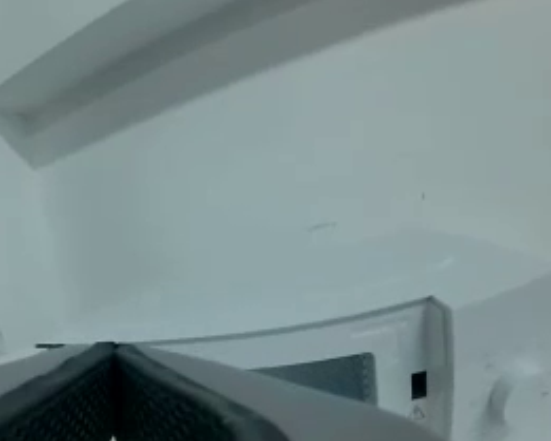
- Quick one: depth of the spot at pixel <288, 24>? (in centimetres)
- Roughly 55 centimetres.
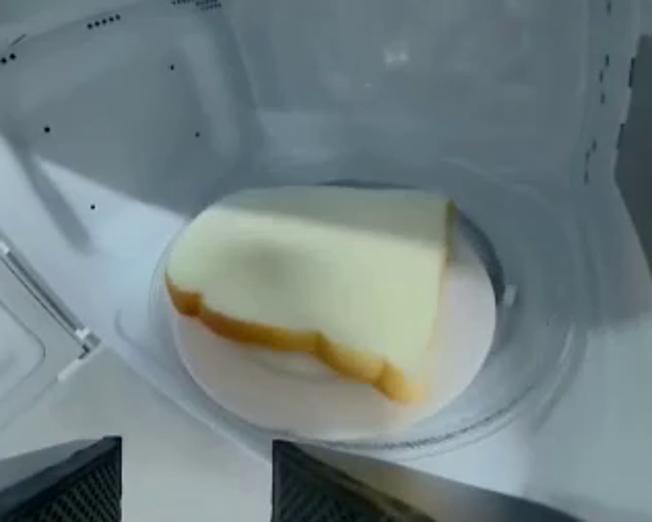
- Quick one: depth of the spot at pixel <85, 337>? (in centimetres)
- Roughly 18 centimetres.
